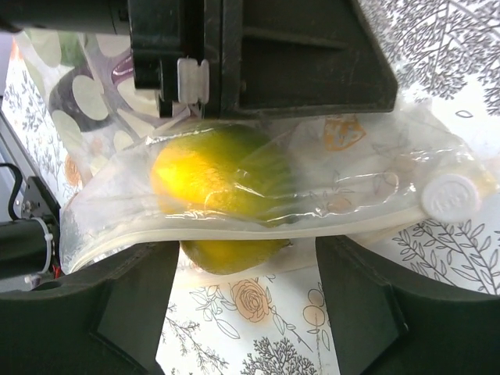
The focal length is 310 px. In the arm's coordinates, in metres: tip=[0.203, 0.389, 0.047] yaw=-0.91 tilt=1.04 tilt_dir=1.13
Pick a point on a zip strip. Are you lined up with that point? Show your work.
Zip strip: at (234, 228)
Where the gripper would land, going straight down: (247, 230)
Gap right in the image ≈ 0.013 m, ignoring height (the point only appears left of the landing spot because of the viewpoint)
Gap up in the image ≈ 0.004 m
Image right, in the arm's axes = (cos(yaw), sin(yaw)) = (cos(-0.91), sin(-0.91)) = (0.614, -0.790)
Image up, in the arm's axes = (-sin(yaw), cos(yaw)) = (0.790, 0.614)
Move = gap right × image right + gap up × image up = 0.013 × (0.614, -0.790) + 0.004 × (0.790, 0.614) = (0.011, -0.008) m
New position = tip + move = (0.203, 0.389) + (0.011, -0.008) = (0.214, 0.381) m
Length of the move = √(0.011² + (-0.008)²) = 0.014 m
Lined up (within 0.02 m)? 0.014 < 0.02, so yes
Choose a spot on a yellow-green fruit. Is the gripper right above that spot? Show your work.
Yellow-green fruit: at (211, 172)
Where the gripper would land, going straight down: (247, 230)
Gap right in the image ≈ 0.005 m, ignoring height (the point only appears left of the landing spot because of the viewpoint)
Gap up in the image ≈ 0.026 m
Image right, in the arm's axes = (cos(yaw), sin(yaw)) = (cos(-0.91), sin(-0.91)) = (0.614, -0.790)
Image up, in the arm's axes = (-sin(yaw), cos(yaw)) = (0.790, 0.614)
Move = gap right × image right + gap up × image up = 0.005 × (0.614, -0.790) + 0.026 × (0.790, 0.614) = (0.024, 0.012) m
New position = tip + move = (0.203, 0.389) + (0.024, 0.012) = (0.227, 0.401) m
Length of the move = √(0.024² + 0.012²) = 0.027 m
Lined up (within 0.02 m)? 0.027 ≥ 0.02, so no
